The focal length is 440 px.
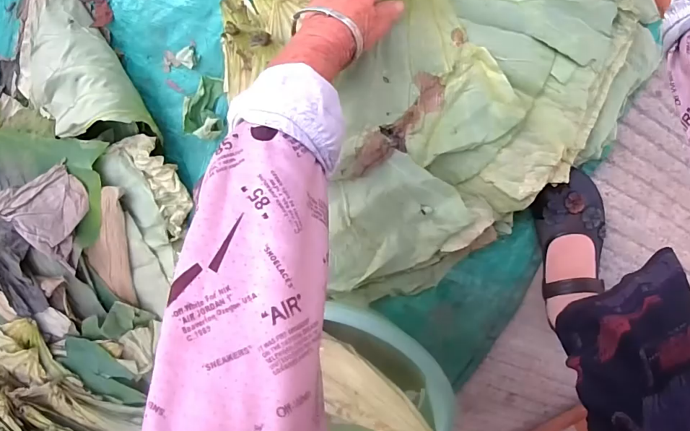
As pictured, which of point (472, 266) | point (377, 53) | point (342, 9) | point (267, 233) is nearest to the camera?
point (267, 233)

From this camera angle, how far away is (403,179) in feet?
1.42

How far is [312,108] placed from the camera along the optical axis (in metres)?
0.28

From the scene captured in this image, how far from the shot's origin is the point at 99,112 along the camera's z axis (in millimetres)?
447

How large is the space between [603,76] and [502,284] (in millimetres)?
285

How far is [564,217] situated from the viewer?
0.45 meters

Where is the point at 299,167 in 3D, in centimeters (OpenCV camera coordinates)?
(-2.9, -3.0, 27.7)

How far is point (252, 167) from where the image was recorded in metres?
0.26

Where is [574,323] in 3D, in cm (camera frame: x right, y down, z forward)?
(23.3, 11.0, 39.9)

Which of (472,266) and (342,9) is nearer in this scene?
(342,9)

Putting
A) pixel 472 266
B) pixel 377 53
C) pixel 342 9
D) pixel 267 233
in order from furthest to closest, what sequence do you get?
pixel 472 266 > pixel 377 53 > pixel 342 9 > pixel 267 233

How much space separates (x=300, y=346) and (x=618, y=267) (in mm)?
467

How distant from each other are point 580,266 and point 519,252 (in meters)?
0.08

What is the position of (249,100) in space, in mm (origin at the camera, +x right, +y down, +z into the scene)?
(-66, -77, 286)

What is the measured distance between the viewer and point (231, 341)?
0.720 feet

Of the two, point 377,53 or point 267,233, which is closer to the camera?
point 267,233

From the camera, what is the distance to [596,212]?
1.469 feet

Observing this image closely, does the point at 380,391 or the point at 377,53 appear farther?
the point at 380,391

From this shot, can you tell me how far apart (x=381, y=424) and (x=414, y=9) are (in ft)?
1.67

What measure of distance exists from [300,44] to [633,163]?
1.345 ft

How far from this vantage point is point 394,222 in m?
0.47

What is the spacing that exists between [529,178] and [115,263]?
532mm

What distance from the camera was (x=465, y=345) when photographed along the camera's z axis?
0.56m
